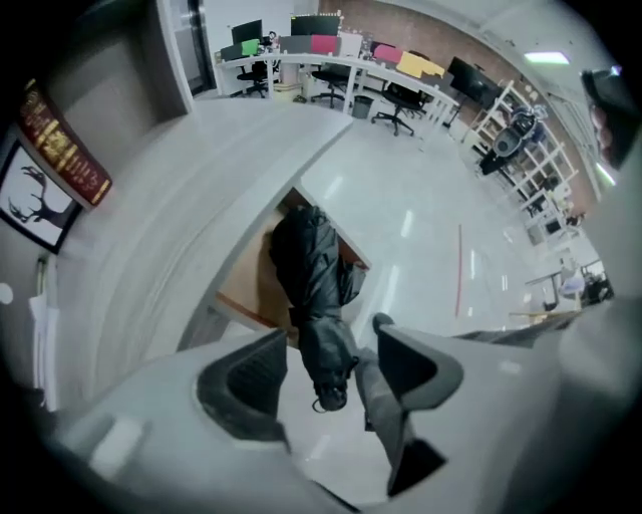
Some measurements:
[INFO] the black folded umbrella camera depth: 184 millimetres
